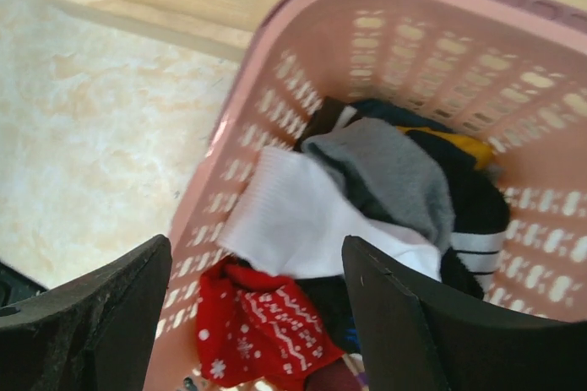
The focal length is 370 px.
<question>Follow the gripper's pointing line: does it get within 5 centimeters of the pink basket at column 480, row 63?
A. No
B. Yes</question>
<answer>A.</answer>
<question>The pink basket — how far ahead of the fingertips along the approach axis?
A. 16.8 centimeters
B. 8.6 centimeters
C. 4.4 centimeters
D. 33.0 centimeters</question>
<answer>B.</answer>
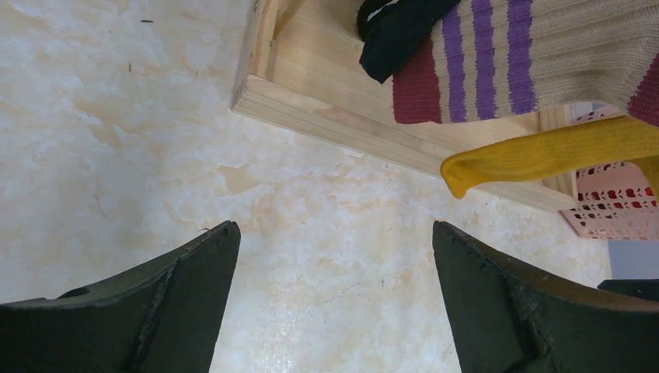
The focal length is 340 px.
<question>The mustard sock at column 527, row 158 — how far ahead of the fingertips along the approach axis?
A. 2.4 centimeters
B. 1.4 centimeters
C. 6.6 centimeters
D. 3.9 centimeters</question>
<answer>C.</answer>
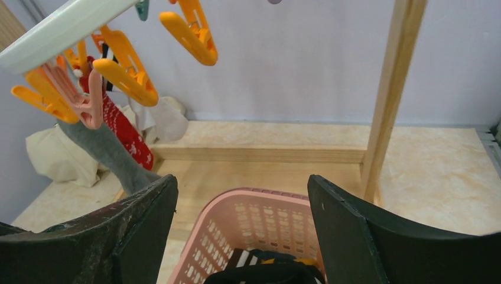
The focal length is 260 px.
<question>The pink basket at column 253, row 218 — how far ahead of the fingertips along the approach axis?
A. 9.0 centimeters
B. 5.6 centimeters
C. 3.5 centimeters
D. 14.6 centimeters</question>
<answer>A.</answer>
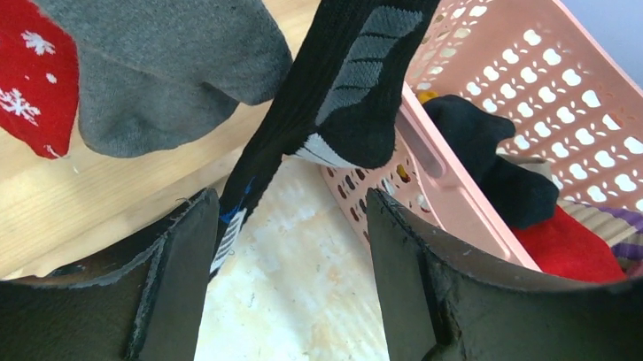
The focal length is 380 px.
<question>The pink basket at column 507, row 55 — how far ahead of the fingertips along the approach axis?
A. 86.5 centimeters
B. 19.5 centimeters
C. 41.0 centimeters
D. 182.5 centimeters</question>
<answer>B.</answer>
